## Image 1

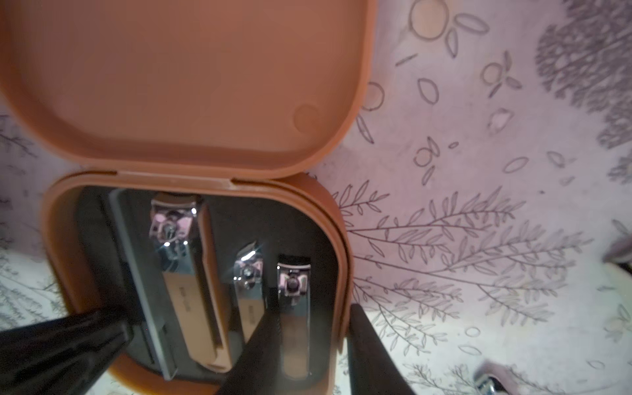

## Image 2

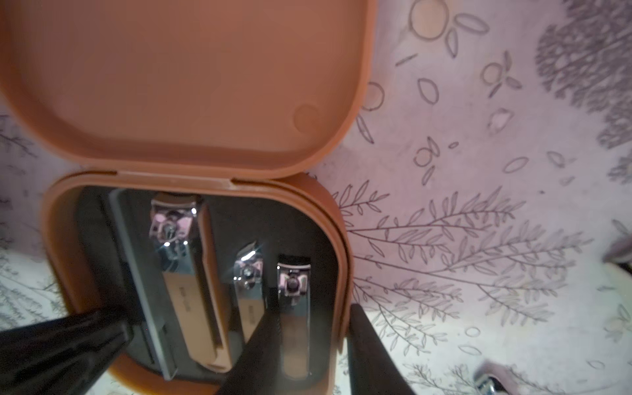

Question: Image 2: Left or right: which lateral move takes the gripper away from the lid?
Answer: Right

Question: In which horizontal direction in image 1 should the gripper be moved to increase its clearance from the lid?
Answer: Right

